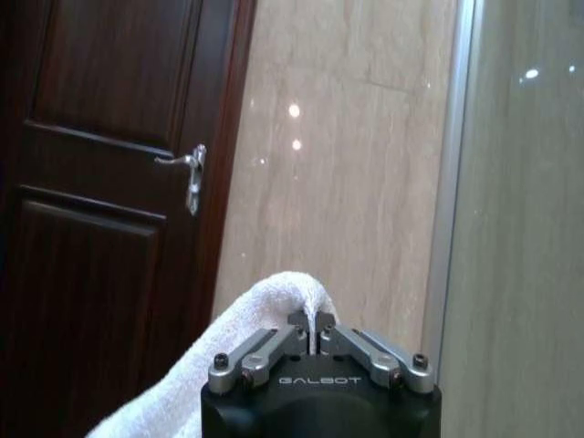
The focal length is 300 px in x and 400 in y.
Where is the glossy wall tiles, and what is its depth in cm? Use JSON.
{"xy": [356, 155], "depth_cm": 77.6}
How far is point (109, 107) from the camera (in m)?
0.871
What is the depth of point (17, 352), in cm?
82.0
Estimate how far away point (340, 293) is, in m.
0.755
